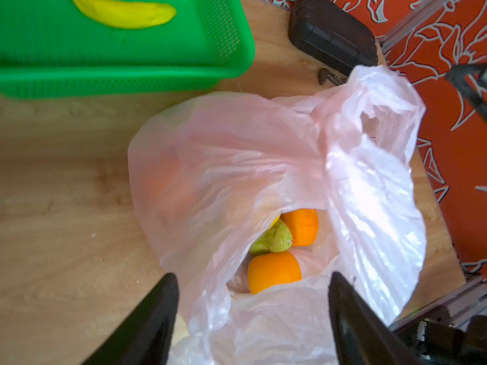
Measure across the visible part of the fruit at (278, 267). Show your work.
Actual size ≈ 7.3 cm
Edge pixels: (247, 277), (297, 262)
Size in the image = √((297 − 247)² + (277 − 262)²) = 52 px
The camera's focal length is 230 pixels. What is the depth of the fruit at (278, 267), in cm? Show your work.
Depth = focal length × actual size / size in the image = 230 × 7.3 / 52 = 32.3 cm
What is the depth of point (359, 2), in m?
0.666
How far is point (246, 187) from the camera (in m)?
0.159
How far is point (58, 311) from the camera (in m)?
0.248
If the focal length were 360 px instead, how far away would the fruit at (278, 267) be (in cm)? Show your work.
Depth = focal length × actual size / size in the image = 360 × 7.3 / 52 = 50.5 cm
